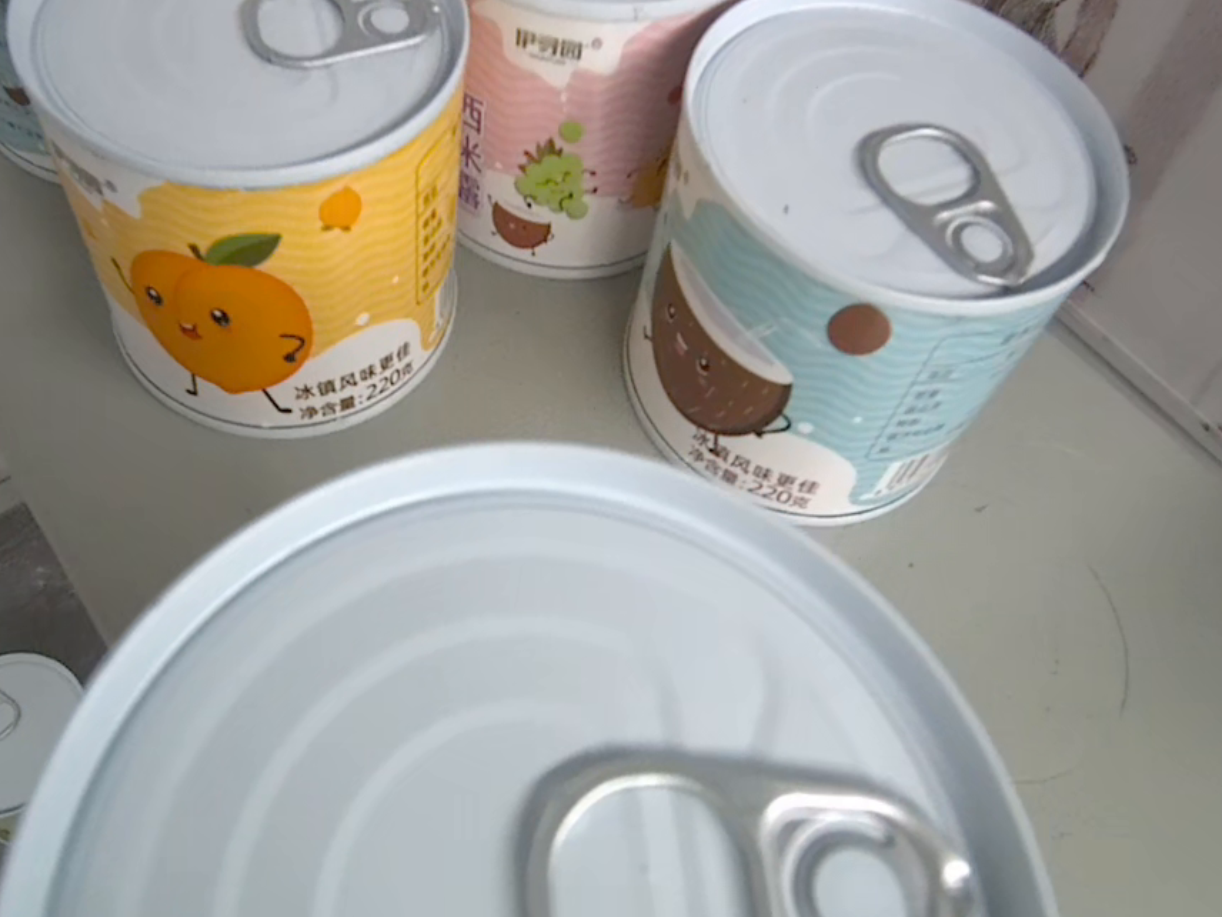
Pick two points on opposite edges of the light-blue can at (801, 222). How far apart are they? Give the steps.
True size ≈ 6.4 cm
Edges: (673, 160), (1037, 336)
Size in pixels = √((1037 − 673)² + (336 − 160)²) = 404 px
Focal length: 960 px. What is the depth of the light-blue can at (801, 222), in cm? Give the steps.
Depth = focal length × true size ÷ size in pixels = 960 × 6.4 ÷ 404 = 15.2 cm
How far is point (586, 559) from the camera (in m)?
0.082
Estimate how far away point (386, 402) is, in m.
0.201
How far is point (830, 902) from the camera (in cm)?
7.1
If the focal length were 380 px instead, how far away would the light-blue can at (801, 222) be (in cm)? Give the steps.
Depth = focal length × true size ÷ size in pixels = 380 × 6.4 ÷ 404 = 6.0 cm
